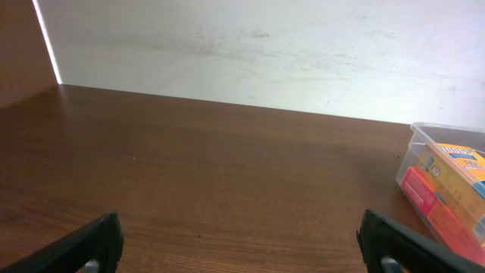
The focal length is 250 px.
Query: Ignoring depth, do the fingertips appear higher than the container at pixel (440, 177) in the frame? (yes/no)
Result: No
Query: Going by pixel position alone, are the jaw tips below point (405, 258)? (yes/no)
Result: No
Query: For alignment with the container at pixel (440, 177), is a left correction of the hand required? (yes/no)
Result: No
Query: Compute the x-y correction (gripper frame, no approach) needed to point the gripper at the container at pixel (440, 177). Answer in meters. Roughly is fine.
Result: 0.26m right / 0.12m down
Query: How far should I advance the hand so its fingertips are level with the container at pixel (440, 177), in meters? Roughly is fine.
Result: Approximately 0.20m
